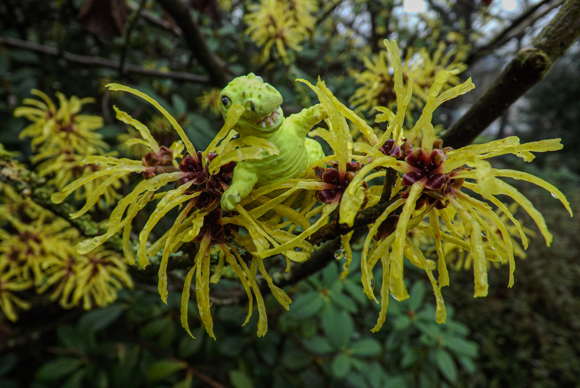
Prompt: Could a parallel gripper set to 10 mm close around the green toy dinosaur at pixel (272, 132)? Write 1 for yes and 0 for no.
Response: 0

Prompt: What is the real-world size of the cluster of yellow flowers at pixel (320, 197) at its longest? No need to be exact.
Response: 168 mm.

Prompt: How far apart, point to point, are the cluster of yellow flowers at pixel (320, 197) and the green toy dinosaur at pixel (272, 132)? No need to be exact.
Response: 27 mm.

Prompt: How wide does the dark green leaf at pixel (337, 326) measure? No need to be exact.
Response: 25 mm.

